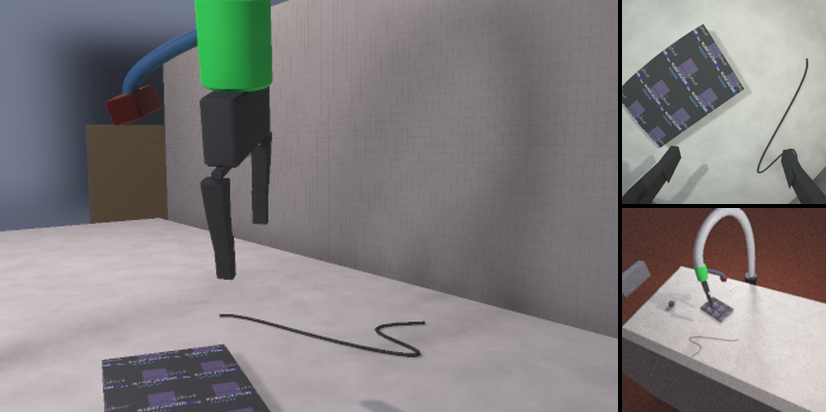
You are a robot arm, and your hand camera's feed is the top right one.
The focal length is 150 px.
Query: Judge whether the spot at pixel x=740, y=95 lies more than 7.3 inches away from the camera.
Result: yes
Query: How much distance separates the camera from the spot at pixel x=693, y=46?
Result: About 8.4 inches from the camera.
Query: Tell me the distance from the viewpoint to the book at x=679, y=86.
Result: The depth is 8.9 inches.
